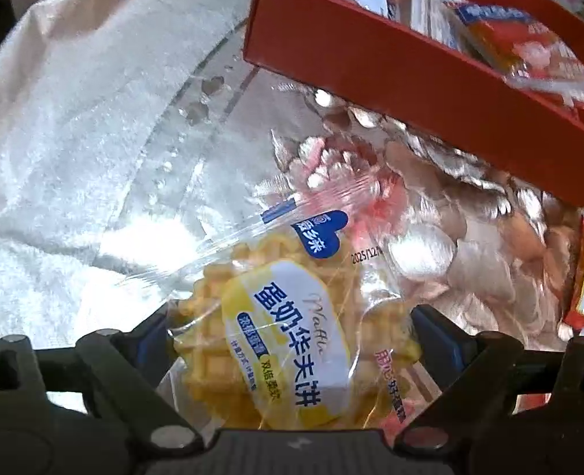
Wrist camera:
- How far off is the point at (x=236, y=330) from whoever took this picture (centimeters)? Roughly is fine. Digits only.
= 13
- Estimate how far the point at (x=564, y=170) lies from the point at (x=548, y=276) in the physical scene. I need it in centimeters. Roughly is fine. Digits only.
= 8
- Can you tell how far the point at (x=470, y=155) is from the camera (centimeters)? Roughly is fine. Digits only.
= 28
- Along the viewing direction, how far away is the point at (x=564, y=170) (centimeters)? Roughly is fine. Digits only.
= 26
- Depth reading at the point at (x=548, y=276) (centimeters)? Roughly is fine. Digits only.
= 26
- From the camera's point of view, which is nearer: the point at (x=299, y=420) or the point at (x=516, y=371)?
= point at (x=516, y=371)
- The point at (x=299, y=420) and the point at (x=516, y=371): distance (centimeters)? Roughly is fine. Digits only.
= 6
